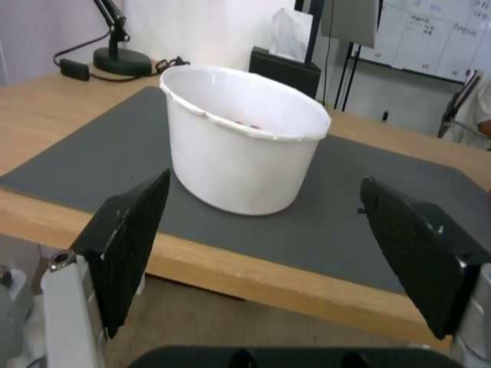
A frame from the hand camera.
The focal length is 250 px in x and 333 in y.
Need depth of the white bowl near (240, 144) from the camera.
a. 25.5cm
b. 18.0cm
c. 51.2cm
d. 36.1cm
a
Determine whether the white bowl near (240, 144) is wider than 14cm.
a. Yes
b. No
a
